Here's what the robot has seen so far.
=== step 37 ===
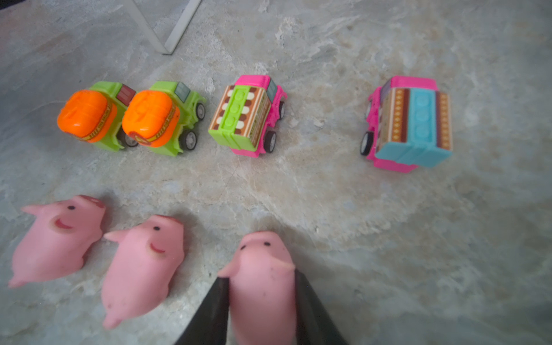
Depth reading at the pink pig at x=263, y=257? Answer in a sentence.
The pink pig at x=263, y=257 has a depth from the camera of 8.2cm.
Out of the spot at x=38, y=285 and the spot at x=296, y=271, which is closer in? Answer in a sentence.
In the depth comparison of the spot at x=38, y=285 and the spot at x=296, y=271, the closer one is the spot at x=296, y=271.
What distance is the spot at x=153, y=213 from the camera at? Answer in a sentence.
Along the camera's viewing axis, the spot at x=153, y=213 is 12.1cm out.
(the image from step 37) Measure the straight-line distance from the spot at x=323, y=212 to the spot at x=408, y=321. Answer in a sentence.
The estimated distance from the spot at x=408, y=321 to the spot at x=323, y=212 is 5.7cm.
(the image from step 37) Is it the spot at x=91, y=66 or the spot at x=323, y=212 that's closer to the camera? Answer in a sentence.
Of the two, the spot at x=91, y=66 and the spot at x=323, y=212, the one nearest the camera is the spot at x=323, y=212.
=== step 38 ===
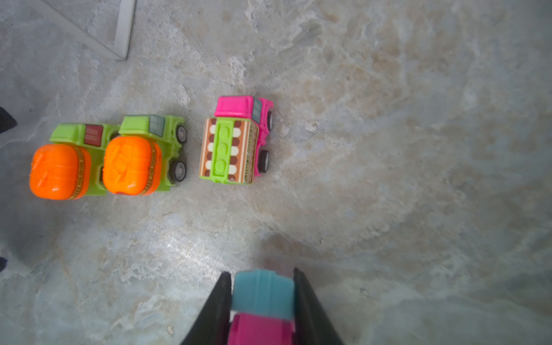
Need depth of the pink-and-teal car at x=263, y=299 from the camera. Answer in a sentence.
The camera sees the pink-and-teal car at x=263, y=299 at a depth of 7.8cm.
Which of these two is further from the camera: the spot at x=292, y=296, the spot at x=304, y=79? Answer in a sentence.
Of the spot at x=292, y=296 and the spot at x=304, y=79, the more distant from the viewpoint is the spot at x=304, y=79.
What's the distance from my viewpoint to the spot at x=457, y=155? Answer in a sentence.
Seen from the camera, the spot at x=457, y=155 lies at a depth of 11.4cm.
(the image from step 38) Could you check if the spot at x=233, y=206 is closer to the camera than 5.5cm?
No.
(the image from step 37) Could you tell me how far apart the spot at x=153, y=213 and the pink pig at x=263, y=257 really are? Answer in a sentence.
The vector from the spot at x=153, y=213 to the pink pig at x=263, y=257 has a length of 8.4cm.
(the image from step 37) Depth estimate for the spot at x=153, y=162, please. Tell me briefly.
The depth of the spot at x=153, y=162 is 13.4cm.
